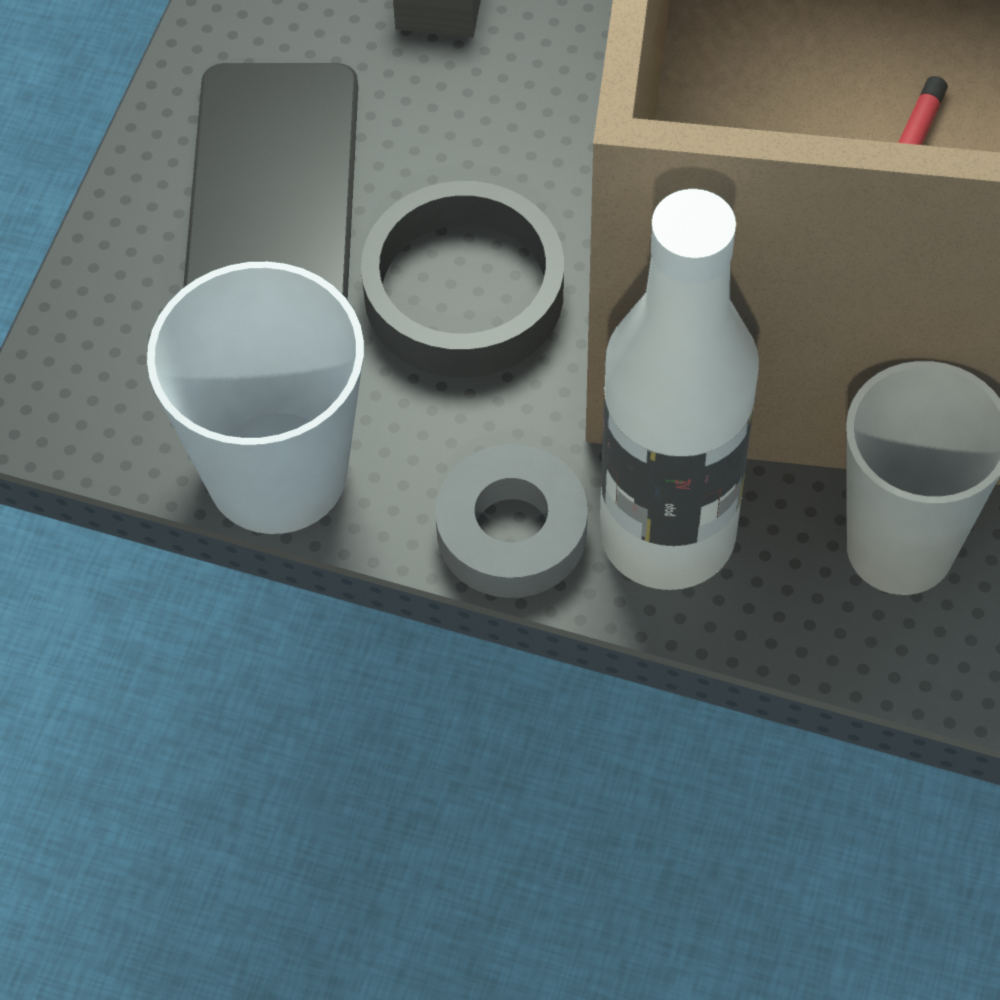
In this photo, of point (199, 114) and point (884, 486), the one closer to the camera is point (884, 486).
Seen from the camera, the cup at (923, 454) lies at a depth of 1.12 m.
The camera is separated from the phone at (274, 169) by 1.24 m.
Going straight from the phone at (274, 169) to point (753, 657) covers 0.33 m.
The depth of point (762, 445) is 1.16 m.
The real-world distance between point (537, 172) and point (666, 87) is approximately 0.08 m.
